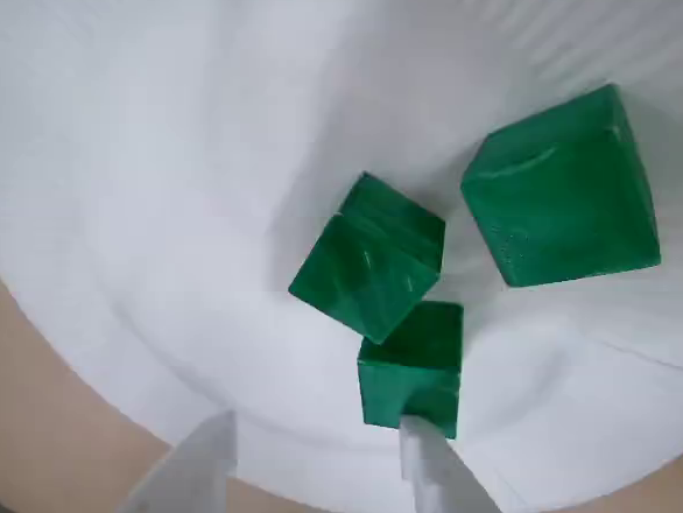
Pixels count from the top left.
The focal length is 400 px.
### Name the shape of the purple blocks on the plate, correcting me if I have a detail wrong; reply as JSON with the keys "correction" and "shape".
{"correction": "the blocks are green, not purple", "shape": "cube"}

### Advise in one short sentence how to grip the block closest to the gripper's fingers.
Align the fingers with two opposite flat sides and close gently, without bumping the neighbouring block.

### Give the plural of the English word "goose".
Geese

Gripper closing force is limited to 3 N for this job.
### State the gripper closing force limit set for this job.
3 N

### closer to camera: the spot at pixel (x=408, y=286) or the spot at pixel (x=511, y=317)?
the spot at pixel (x=408, y=286)

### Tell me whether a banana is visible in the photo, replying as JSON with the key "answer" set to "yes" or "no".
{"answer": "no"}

